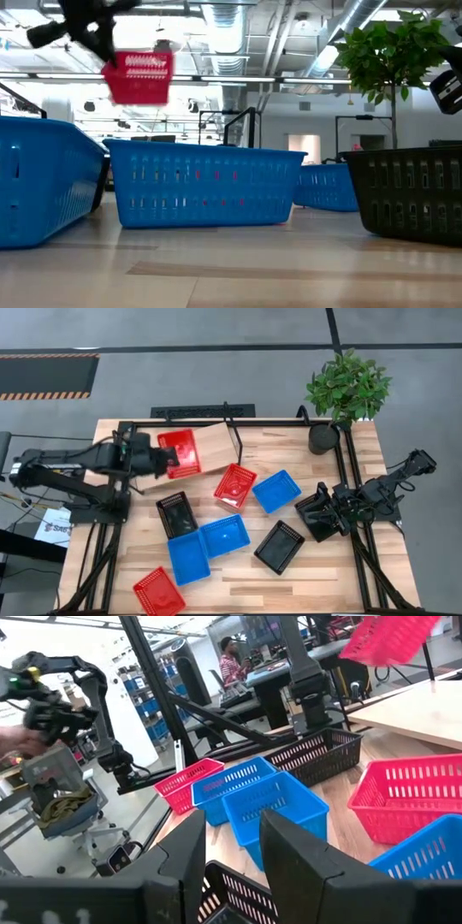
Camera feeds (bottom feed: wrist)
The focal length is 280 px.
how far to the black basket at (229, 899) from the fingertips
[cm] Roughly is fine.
25

